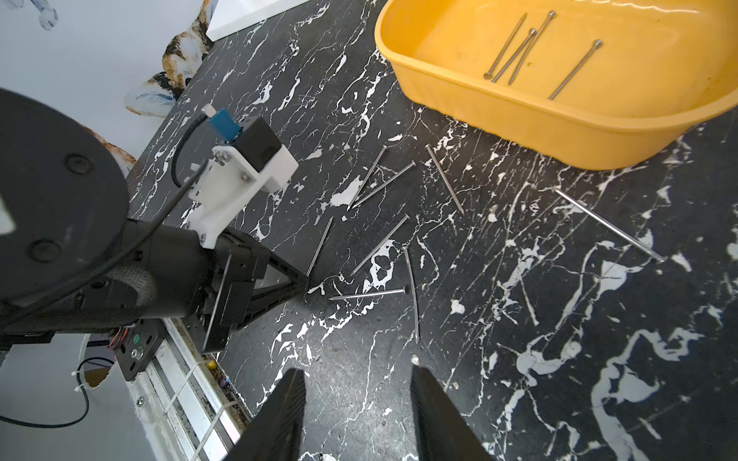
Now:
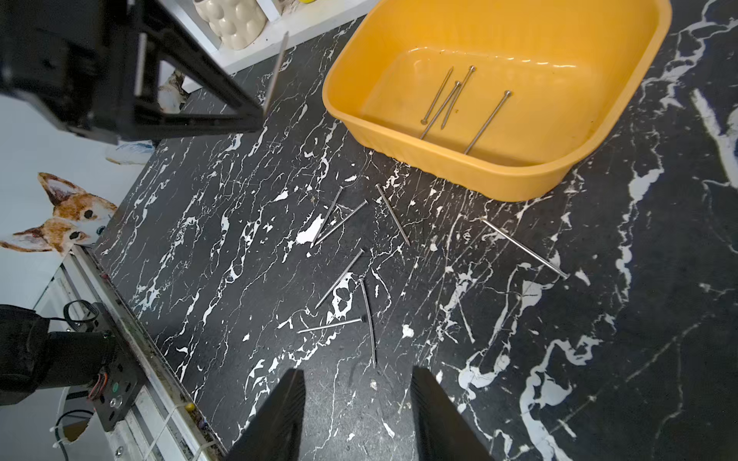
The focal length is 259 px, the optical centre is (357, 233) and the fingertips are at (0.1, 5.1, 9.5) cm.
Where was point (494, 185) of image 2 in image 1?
[575, 144]
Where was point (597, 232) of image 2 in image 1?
[705, 210]
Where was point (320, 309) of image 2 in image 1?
[356, 276]
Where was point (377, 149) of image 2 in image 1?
[429, 104]
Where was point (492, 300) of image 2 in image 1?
[562, 280]
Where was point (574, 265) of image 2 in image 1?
[672, 247]
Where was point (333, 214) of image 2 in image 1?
[373, 176]
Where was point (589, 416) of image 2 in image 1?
[679, 417]
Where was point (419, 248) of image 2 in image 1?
[475, 218]
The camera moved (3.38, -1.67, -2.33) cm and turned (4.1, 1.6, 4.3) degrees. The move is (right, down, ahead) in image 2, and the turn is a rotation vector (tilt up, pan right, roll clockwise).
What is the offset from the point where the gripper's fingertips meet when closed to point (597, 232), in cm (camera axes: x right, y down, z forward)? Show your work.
Match in image 1: (705, 210)
Lens distortion: small
With the camera's turn undone = (705, 210) rotated by (-4.1, -1.6, -4.3) degrees = (681, 204)
Shift in x = 681 - 597 = 84 px
Pixels from centre = 681 - 357 = 324 px
Depth = (focal length · move right - pixels from centre · move ahead) / shift = (259 · 3.38 - 324 · (-2.33)) / 84 = (875.42 - (-754.92)) / 84 = 1630.34 / 84 = 19.4 cm
Right of the camera = (x - centre x) · depth / focal length = (597 - 357) · 19.4 / 259 = 18.0 cm
Down from the camera = (y - centre y) · depth / focal length = (232 - 233) · 19.4 / 259 = -0.1 cm
From the fingertips = (right, down, depth) - fingertips = (18.0, -0.1, 19.4) - (0.1, 5.1, 9.5) = (17.9, -5.2, 9.9) cm
Between the fingers? no
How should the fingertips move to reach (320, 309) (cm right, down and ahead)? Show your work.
Match in image 1: (356, 276)
Lens distortion: small
With the camera's turn undone = (356, 276) rotated by (-4.1, -1.6, -4.3) degrees = (353, 296)
Shift in x = 353 - 320 = 33 px
Pixels from centre = 353 - 357 = -4 px
Depth = (focal length · move right - pixels from centre · move ahead) / shift = (259 · 3.38 - (-4) · (-2.33)) / 33 = (875.42 - 9.32) / 33 = 866.1 / 33 = 26.2 cm
Right of the camera ≈ -3.7 cm
Down from the camera ≈ 7.2 cm
From the fingertips = (right, down, depth) - fingertips = (-3.7, 7.2, 26.2) - (0.1, 5.1, 9.5) = (-3.8, 2.1, 16.7) cm
Between the fingers? no
